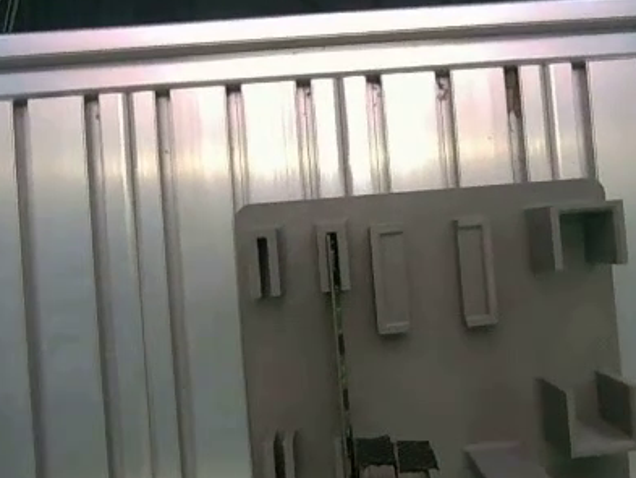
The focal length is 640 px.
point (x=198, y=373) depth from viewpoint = 0.362 m
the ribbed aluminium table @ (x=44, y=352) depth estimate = 0.363 m
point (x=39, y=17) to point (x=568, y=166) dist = 1.126 m
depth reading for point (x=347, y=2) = 1.181 m
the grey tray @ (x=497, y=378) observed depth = 0.352 m
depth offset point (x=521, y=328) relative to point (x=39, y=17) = -0.842 m
